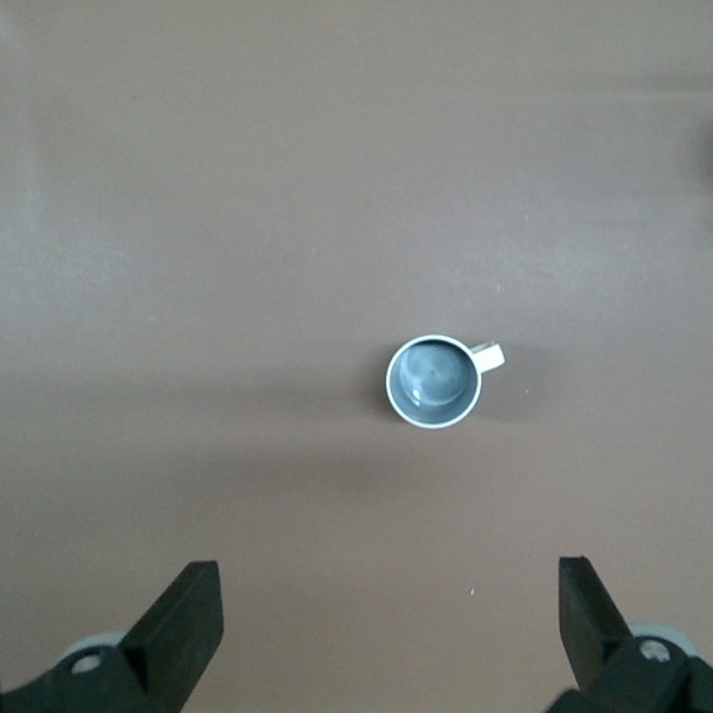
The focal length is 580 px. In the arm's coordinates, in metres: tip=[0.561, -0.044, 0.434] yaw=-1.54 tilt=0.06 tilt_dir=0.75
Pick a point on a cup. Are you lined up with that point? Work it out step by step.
Cup: pixel (434, 372)
Where the gripper would land: (432, 389)
Gap right in the image: about 0.003 m
Gap up in the image: about 0.017 m
Image right, in the arm's axes = (cos(yaw), sin(yaw)) = (cos(-1.54), sin(-1.54)) = (0.031, -1.000)
Image up, in the arm's axes = (-sin(yaw), cos(yaw)) = (1.000, 0.031)
Move = gap right * image right + gap up * image up = 0.003 * (0.031, -1.000) + 0.017 * (1.000, 0.031) = (0.017, -0.002) m
Goal = tip + move = (0.561, -0.044) + (0.017, -0.002) = (0.578, -0.046) m
Distance to move = sqrt(0.017^2 + (-0.002)^2) = 0.017 m
Lined up (within 0.02 m)? 0.017 < 0.02, so yes
